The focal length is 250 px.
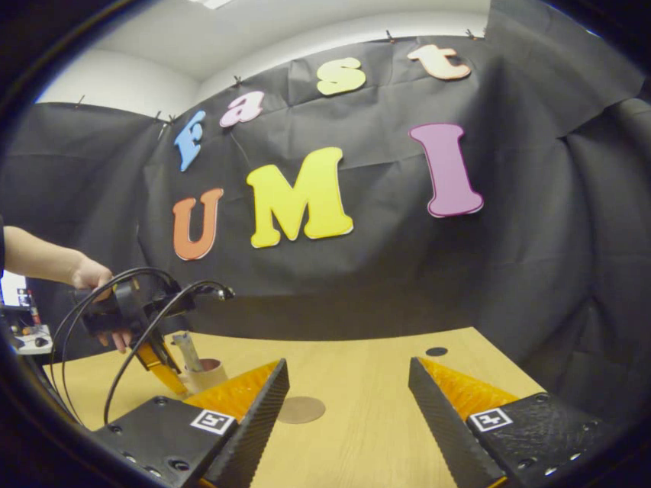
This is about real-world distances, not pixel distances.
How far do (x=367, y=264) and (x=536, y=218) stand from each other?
0.512 m

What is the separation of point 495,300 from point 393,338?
31.9cm

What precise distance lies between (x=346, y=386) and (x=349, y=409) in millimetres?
89

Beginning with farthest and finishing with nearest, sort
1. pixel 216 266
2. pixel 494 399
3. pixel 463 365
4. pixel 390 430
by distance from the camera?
pixel 216 266 → pixel 463 365 → pixel 390 430 → pixel 494 399

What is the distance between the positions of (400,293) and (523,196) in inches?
18.75

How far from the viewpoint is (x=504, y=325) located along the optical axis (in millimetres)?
513

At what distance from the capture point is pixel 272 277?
2.540 ft

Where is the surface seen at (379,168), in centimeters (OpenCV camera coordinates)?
(15.2, -24.8, 66.6)

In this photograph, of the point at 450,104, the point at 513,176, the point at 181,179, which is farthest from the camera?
the point at 181,179

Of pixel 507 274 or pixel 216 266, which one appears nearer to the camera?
pixel 507 274

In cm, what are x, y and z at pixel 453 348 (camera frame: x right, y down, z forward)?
(30.1, 28.4, 47.6)

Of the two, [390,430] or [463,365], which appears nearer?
[390,430]

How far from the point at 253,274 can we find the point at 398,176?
0.579 metres

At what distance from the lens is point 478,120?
1.803 feet

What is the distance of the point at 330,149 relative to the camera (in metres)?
0.750

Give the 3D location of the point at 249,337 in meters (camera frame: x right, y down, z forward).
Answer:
(-0.285, 0.382, 0.809)

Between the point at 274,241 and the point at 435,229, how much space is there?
49.5cm

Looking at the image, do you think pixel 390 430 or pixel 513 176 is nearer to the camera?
pixel 390 430

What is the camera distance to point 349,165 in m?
0.713

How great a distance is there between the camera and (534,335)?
46.6 cm

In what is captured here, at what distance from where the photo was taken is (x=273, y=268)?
2.553 ft

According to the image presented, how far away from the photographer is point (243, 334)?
0.818 meters

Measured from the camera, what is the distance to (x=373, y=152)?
2.247 feet
